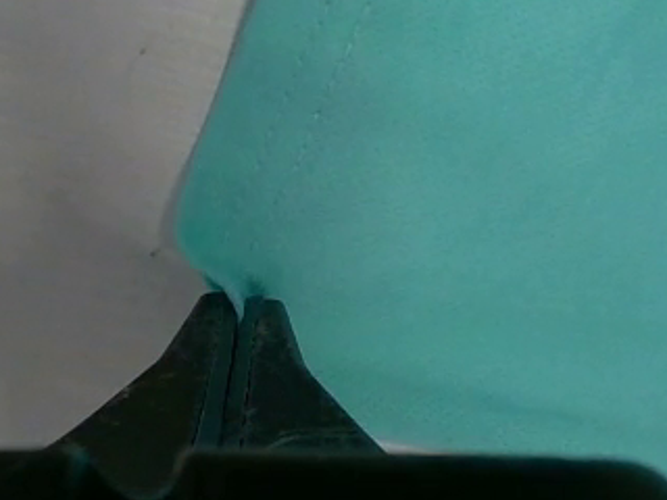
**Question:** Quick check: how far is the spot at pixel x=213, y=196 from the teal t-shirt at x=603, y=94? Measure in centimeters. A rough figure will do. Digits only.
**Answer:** 7

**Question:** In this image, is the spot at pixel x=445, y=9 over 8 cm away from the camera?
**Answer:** yep

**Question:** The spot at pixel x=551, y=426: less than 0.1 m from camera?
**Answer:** nope

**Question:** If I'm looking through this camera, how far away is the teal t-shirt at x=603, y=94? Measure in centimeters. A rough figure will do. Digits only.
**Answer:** 15

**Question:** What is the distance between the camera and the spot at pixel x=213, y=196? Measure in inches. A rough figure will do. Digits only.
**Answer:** 6

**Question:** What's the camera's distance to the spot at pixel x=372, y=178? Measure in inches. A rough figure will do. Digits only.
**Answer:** 6

